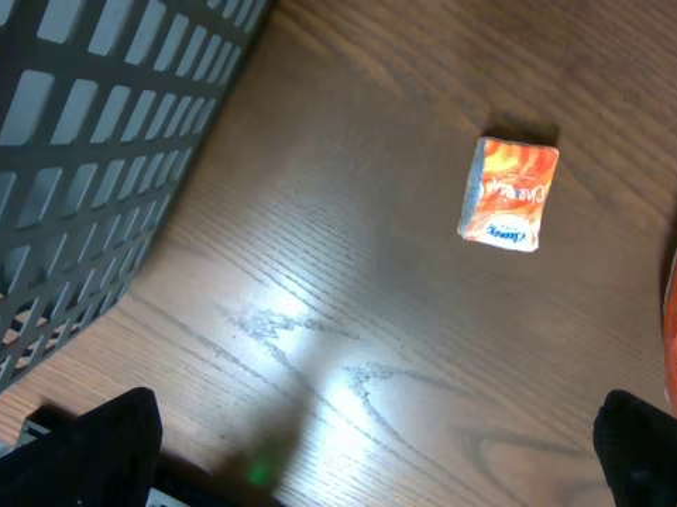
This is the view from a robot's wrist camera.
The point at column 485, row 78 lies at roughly 12.7 inches from the camera.
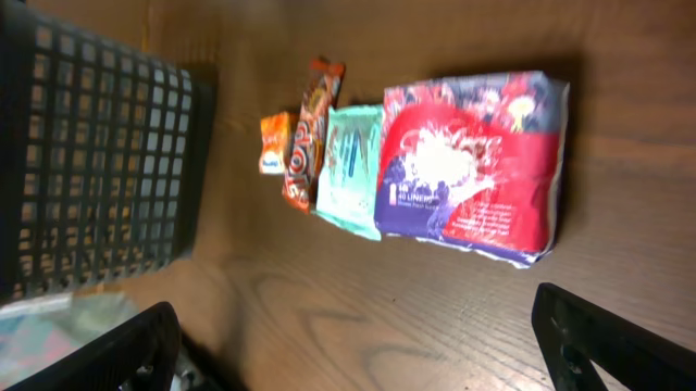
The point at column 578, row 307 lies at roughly 3.1 inches from the camera.
